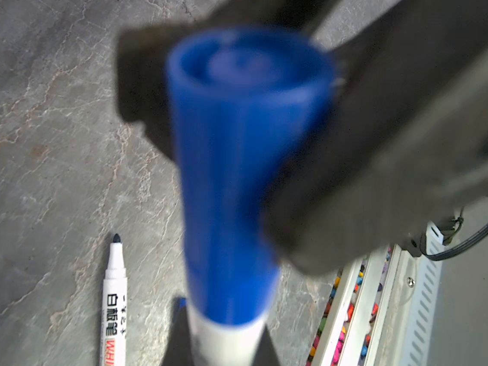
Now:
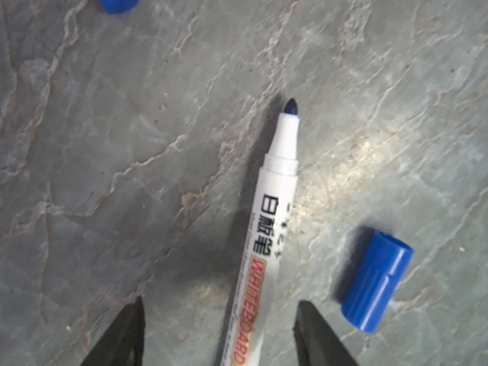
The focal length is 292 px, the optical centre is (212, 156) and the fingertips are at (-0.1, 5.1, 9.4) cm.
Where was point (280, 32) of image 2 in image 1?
[104, 199]
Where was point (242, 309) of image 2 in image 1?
out of view
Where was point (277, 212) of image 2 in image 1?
[117, 303]
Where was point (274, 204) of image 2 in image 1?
[114, 298]
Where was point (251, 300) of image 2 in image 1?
out of view
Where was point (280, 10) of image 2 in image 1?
[102, 188]
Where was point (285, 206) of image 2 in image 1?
[122, 298]
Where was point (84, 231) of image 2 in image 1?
out of view
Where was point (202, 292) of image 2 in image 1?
out of view
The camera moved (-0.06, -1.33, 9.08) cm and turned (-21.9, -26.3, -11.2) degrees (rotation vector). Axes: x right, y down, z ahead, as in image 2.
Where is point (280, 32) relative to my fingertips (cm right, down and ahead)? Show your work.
Same point in image 1: (104, 199)
Lens distortion: small, but non-square pixels can throw off triangulation
Depth by eye ≈ 10.4 cm
Right of the camera ≈ 2.4 cm
Down from the camera ≈ -4.1 cm
Offset = (right, down, depth) - fingertips = (2.4, -4.1, 10.4) - (-0.1, 5.1, 9.4) = (2.5, -9.2, 1.0) cm
Between the fingers? no
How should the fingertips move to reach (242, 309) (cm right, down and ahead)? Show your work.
Same point in image 1: out of view, so can't triangulate
Depth by eye ≈ 10.7 cm
Right of the camera ≈ 1.1 cm
Down from the camera ≈ 5.2 cm
Offset = (right, down, depth) - fingertips = (1.1, 5.2, 10.7) - (-0.1, 5.1, 9.4) = (1.2, 0.1, 1.3) cm
Between the fingers? maybe
